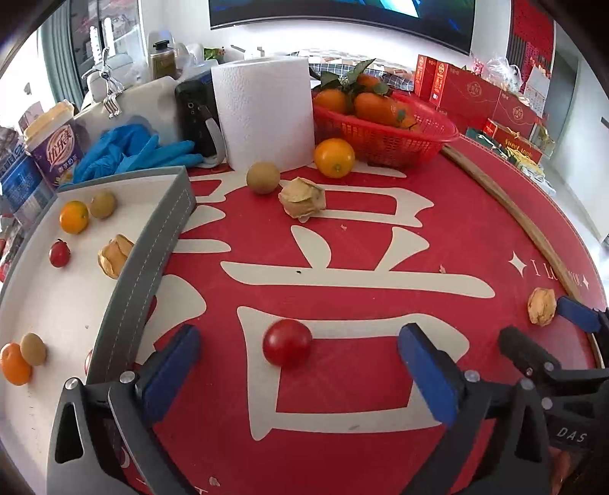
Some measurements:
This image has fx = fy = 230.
Range to the grey tray at [152, 259], in cm? Roughly is fine. Just the number.
12
I'm trying to tell which is farther from the camera, the surface at [480, 205] or the surface at [447, 352].
surface at [480, 205]
Please estimate how far the surface at [480, 205] lies from the grey tray at [152, 259]. Report lengths in cm. Roughly is fine. Just the number.
28
